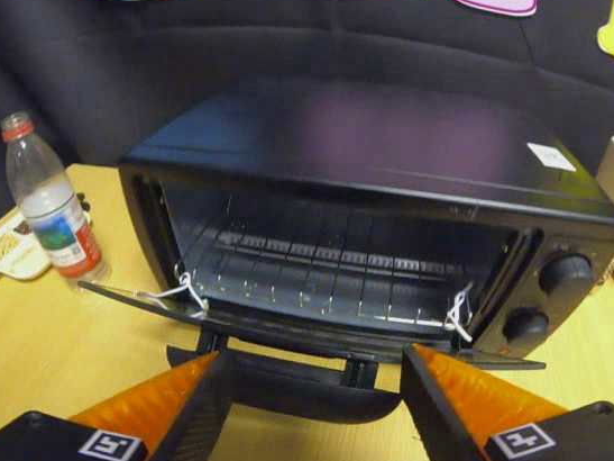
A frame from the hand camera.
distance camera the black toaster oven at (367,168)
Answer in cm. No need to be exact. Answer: About 20 centimeters from the camera.
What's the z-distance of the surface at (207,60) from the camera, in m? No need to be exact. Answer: 0.50 meters from the camera.
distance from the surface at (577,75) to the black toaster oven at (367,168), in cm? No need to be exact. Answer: That's roughly 55 centimeters.
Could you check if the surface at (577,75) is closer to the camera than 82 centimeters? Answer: Yes
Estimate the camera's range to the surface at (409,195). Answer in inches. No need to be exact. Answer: The depth is 7 inches.
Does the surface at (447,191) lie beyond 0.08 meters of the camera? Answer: Yes
